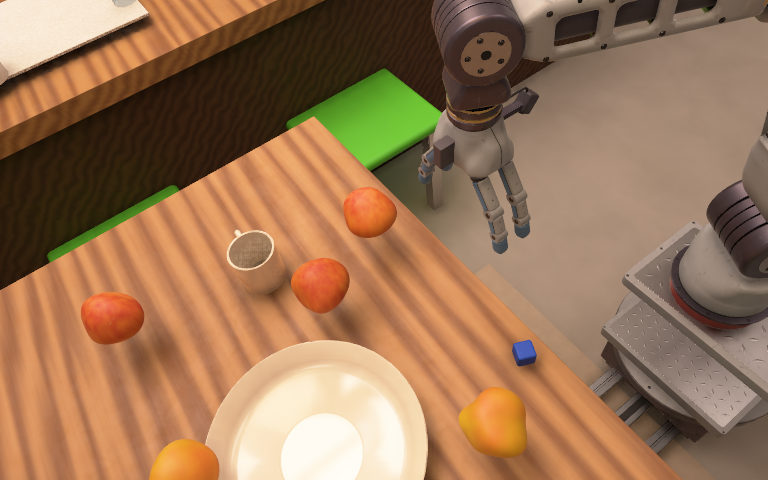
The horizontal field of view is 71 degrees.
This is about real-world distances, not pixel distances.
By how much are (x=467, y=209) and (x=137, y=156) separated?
49.86 inches

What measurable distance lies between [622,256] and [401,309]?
1.420 metres

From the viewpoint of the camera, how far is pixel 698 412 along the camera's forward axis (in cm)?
143.6

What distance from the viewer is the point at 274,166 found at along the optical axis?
3.859ft

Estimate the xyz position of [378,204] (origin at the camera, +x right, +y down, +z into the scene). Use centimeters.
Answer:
(-0.9, -5.9, 90.0)

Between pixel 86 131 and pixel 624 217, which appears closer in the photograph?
pixel 86 131

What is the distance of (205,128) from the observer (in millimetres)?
1793

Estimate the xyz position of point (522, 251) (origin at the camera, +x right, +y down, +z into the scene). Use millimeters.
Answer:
(542, 45, 2119)

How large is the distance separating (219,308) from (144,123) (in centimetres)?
93.3

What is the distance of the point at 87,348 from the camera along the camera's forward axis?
0.965m

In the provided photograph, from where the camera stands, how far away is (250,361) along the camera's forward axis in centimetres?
91.3

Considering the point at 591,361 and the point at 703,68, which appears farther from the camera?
the point at 703,68

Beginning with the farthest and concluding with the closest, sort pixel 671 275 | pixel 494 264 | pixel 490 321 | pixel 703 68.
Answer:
pixel 703 68, pixel 494 264, pixel 671 275, pixel 490 321

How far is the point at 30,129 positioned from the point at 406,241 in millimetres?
1100

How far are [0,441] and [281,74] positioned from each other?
1.331 m

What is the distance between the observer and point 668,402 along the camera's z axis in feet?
4.913

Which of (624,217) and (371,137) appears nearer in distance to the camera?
(371,137)

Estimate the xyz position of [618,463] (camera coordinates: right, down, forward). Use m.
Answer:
(0.328, 0.312, 0.757)

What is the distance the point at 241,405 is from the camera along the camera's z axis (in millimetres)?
832

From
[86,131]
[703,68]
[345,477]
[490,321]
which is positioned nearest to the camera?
[345,477]

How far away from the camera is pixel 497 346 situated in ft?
2.880

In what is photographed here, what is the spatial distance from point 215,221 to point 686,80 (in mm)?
2408

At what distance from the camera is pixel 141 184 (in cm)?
178.4
